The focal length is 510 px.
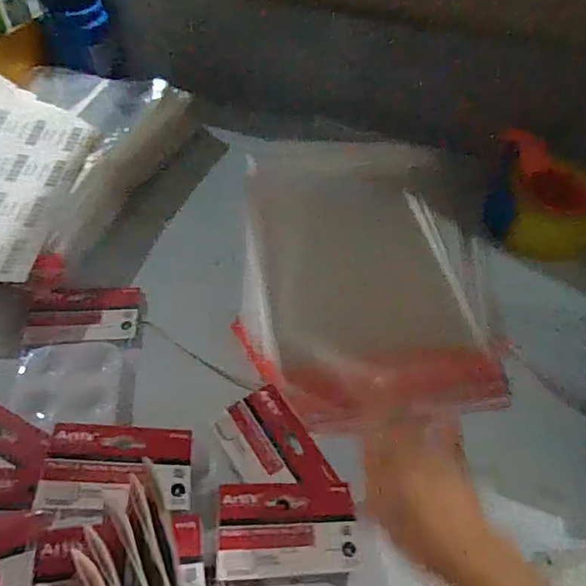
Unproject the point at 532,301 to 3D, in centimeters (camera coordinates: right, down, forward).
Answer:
(24.5, 0.8, 51.9)

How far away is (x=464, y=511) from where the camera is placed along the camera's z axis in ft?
1.037

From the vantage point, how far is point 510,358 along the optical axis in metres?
0.485

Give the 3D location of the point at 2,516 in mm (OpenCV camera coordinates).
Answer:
(-203, 156, 366)

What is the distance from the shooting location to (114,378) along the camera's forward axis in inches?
17.90

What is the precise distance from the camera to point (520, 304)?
516mm

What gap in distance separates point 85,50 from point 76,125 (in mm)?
172

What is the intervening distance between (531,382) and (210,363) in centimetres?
29.5

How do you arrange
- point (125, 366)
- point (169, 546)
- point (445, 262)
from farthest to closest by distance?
point (445, 262) > point (125, 366) > point (169, 546)

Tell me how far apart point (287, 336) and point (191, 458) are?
14.4 centimetres

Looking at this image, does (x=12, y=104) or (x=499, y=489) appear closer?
(x=499, y=489)

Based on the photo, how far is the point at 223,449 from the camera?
411 millimetres

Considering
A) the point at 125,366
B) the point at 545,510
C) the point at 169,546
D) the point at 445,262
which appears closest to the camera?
the point at 169,546

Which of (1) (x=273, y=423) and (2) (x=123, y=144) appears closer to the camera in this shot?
(1) (x=273, y=423)

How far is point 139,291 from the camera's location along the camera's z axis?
52.3 cm

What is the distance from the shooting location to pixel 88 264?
52.7 centimetres

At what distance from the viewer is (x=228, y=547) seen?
355mm

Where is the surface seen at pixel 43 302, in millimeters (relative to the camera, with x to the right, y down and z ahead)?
(-231, 9, 482)

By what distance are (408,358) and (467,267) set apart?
14.0cm

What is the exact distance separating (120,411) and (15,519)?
10.3cm

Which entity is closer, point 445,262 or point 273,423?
point 273,423

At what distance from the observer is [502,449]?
1.415 feet

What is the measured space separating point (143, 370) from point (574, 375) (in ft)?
1.283
